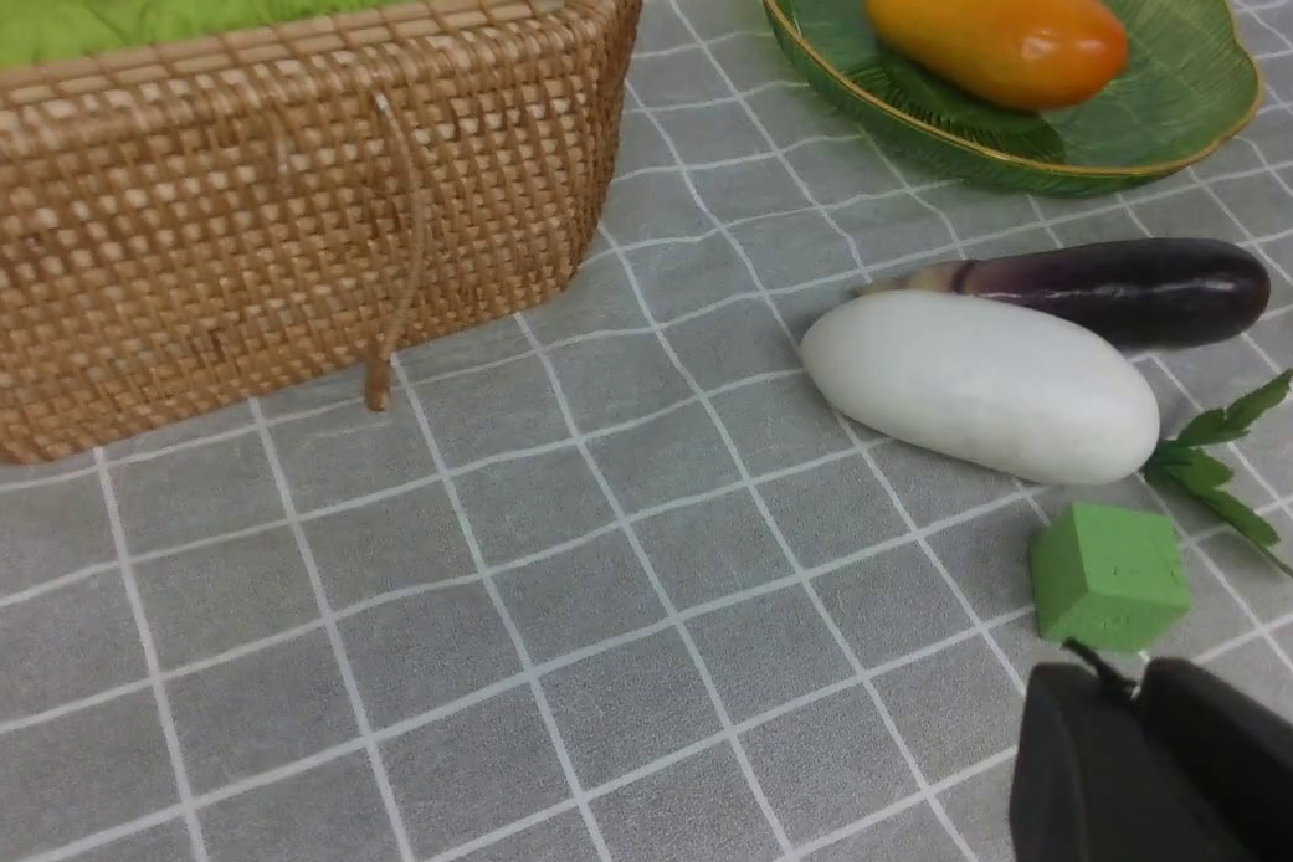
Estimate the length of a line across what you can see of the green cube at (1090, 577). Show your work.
True size ~ 4.8 cm
Edge pixels: (1032, 577), (1184, 577)
Size in the image = 1184 - 1032 = 152 px
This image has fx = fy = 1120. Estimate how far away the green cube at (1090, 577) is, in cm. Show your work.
Depth = focal length * true size / size in the image = 1120 * 4.8 / 152 = 35.4 cm
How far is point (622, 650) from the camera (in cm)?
34.9
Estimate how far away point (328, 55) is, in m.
0.30
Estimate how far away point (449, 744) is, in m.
0.32
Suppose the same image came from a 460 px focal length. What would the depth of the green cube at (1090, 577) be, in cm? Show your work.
Depth = focal length * true size / size in the image = 460 * 4.8 / 152 = 14.5 cm
